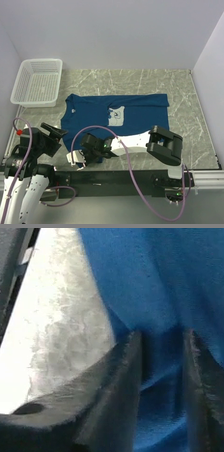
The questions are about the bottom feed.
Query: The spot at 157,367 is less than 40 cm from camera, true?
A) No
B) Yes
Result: B)
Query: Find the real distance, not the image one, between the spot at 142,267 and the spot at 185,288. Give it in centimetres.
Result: 1.9 cm
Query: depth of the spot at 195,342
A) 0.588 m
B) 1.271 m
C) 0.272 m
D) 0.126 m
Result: D)
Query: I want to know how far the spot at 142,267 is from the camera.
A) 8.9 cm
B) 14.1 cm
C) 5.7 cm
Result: B)
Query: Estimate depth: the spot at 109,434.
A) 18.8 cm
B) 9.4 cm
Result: B)
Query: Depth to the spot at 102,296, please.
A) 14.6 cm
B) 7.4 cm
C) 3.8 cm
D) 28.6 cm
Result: A)
